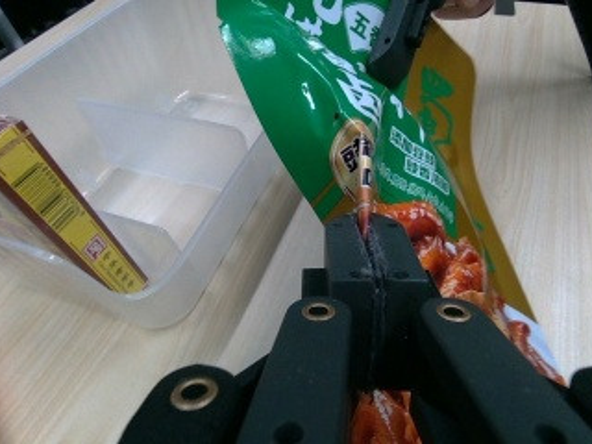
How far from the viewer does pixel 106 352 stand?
232 millimetres

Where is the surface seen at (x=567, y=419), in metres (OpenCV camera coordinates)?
(0.033, 0.024, 0.045)

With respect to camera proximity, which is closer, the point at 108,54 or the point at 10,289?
the point at 10,289

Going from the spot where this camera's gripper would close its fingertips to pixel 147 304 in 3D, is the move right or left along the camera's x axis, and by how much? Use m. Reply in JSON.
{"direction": "left", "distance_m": 0.089}

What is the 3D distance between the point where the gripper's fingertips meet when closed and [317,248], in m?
0.147

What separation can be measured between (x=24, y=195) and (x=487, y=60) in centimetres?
38.5

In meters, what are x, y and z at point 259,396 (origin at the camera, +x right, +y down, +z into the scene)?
(-0.005, 0.023, 0.052)

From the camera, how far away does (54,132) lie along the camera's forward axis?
0.284m

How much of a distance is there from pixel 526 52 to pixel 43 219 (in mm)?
420

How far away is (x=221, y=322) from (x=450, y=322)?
0.187m

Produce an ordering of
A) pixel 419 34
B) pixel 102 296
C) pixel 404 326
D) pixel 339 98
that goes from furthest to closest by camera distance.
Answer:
pixel 102 296
pixel 419 34
pixel 339 98
pixel 404 326

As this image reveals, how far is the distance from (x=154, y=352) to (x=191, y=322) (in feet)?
0.080

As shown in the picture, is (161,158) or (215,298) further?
(161,158)

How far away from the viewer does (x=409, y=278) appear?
3.01 inches

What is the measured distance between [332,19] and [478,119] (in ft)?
0.668

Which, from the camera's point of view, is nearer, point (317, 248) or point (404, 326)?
point (404, 326)

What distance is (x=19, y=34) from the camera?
68.11 inches

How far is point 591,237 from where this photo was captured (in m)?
0.240

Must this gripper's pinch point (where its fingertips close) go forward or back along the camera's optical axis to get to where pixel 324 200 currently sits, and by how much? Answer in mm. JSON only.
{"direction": "forward", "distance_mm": 36}

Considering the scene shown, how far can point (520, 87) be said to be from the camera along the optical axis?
0.342 metres

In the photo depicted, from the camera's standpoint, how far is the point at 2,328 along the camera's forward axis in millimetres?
250

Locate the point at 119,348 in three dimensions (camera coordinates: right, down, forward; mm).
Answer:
(-98, 71, 232)

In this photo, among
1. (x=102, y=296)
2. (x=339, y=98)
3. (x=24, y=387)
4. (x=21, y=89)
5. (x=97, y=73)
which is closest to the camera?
(x=339, y=98)

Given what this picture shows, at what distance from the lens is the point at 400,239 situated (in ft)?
0.302

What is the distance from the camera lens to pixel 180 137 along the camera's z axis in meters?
0.275

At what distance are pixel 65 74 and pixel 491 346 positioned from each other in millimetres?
316

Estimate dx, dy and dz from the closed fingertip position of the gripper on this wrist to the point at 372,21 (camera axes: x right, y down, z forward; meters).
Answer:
(0.016, -0.097, 0.063)
